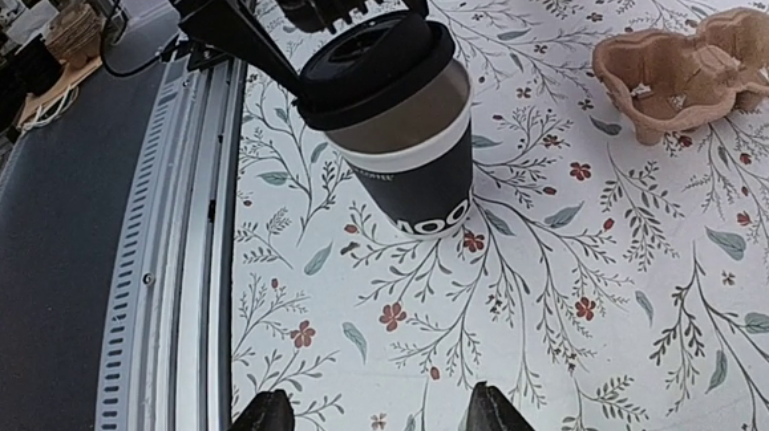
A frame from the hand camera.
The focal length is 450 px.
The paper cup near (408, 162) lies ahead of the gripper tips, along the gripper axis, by 5.8 inches.
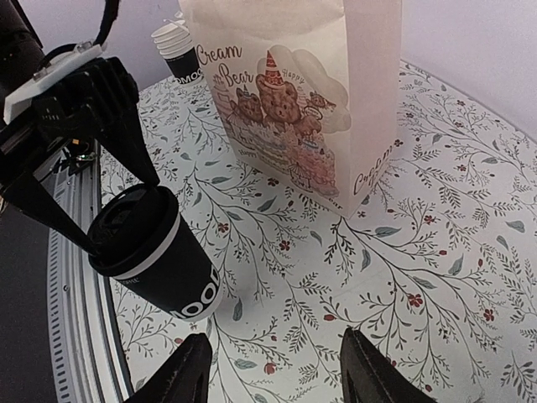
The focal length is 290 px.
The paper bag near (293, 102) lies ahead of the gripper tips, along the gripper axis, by 8.4 inches.
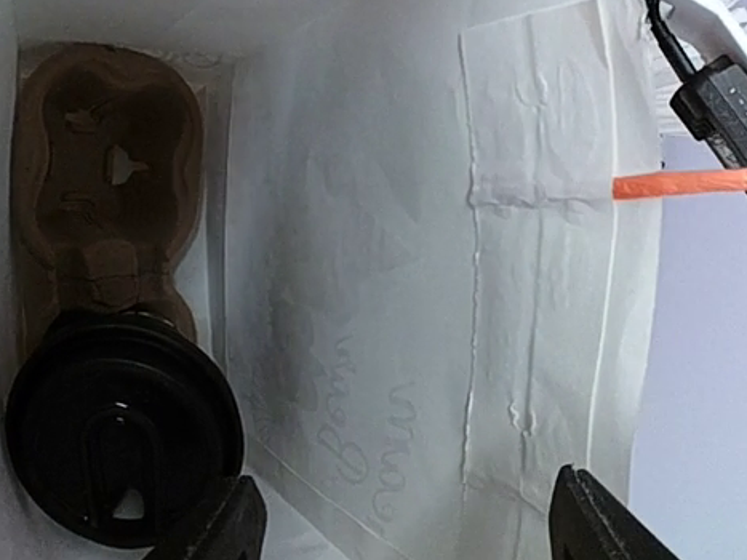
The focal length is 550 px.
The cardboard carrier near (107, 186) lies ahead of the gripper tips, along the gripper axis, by 7.3 inches.
